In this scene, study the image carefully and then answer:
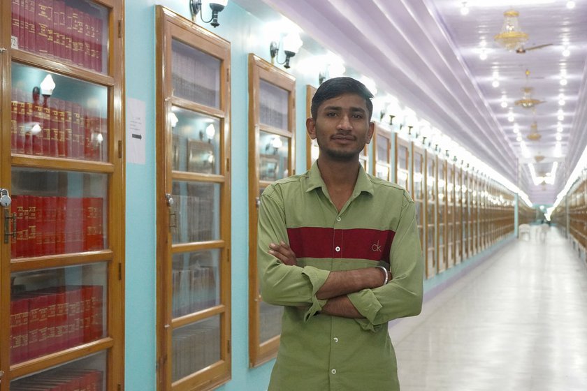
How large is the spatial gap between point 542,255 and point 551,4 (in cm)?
1502

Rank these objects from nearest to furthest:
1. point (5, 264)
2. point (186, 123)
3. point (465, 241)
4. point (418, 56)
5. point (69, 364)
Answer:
point (5, 264) → point (69, 364) → point (186, 123) → point (418, 56) → point (465, 241)

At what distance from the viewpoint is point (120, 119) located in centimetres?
381

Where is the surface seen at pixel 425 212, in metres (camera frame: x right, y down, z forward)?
(2.64, 0.34, 13.49)

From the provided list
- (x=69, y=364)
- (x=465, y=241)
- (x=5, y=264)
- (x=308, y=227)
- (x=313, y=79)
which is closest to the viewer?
(x=308, y=227)

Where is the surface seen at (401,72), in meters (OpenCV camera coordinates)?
(1.66, -1.89, 10.42)

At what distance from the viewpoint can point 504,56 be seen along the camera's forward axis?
1456 centimetres

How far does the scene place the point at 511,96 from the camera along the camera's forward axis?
63.5ft

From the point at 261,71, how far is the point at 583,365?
4.49 metres

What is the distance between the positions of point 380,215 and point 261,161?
12.8ft

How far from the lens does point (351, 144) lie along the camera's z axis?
208cm

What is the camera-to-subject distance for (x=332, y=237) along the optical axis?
6.91 ft

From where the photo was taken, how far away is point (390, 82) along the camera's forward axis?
10.5 m

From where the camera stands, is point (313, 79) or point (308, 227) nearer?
point (308, 227)

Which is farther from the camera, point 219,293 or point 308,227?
point 219,293

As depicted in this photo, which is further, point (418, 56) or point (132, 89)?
point (418, 56)

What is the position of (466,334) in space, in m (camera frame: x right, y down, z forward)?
(2.25, 1.82, 8.83)

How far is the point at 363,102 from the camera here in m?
2.11

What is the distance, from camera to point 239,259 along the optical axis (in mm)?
5539

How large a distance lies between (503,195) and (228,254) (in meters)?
34.0

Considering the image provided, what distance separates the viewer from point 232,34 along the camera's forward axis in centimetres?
541

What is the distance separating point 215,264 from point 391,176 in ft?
20.3

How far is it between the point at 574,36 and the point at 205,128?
10261mm
